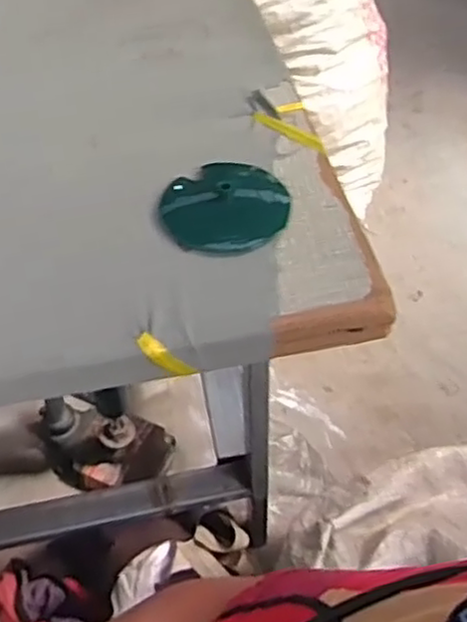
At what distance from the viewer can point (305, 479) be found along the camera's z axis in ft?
3.403

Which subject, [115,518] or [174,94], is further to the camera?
[115,518]

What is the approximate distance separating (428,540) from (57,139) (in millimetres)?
578

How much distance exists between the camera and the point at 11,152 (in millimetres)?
442

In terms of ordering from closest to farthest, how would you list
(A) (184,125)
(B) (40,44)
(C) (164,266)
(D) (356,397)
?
(C) (164,266)
(A) (184,125)
(B) (40,44)
(D) (356,397)

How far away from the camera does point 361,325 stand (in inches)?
14.58

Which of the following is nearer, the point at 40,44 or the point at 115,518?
the point at 40,44

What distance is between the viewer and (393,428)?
107.1 cm

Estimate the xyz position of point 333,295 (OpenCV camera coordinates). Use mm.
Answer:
(52, -10, 368)

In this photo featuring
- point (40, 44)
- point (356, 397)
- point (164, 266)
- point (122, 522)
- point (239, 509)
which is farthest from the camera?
point (356, 397)

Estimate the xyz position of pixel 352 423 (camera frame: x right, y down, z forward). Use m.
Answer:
(0.177, 0.160, 1.074)

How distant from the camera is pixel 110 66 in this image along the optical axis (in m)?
0.500

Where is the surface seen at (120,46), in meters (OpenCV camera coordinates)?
(-0.088, -0.208, 0.518)

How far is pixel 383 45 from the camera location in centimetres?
117.0

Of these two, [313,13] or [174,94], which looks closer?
[174,94]

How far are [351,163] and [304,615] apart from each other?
103.4cm

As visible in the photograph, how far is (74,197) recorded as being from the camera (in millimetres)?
418

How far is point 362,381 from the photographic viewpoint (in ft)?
3.776

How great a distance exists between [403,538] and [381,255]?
658 millimetres

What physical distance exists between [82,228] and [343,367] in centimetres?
81.0

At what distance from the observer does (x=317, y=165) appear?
43.1 cm

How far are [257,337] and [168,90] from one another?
217mm

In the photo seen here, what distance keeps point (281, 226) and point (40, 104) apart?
0.204m
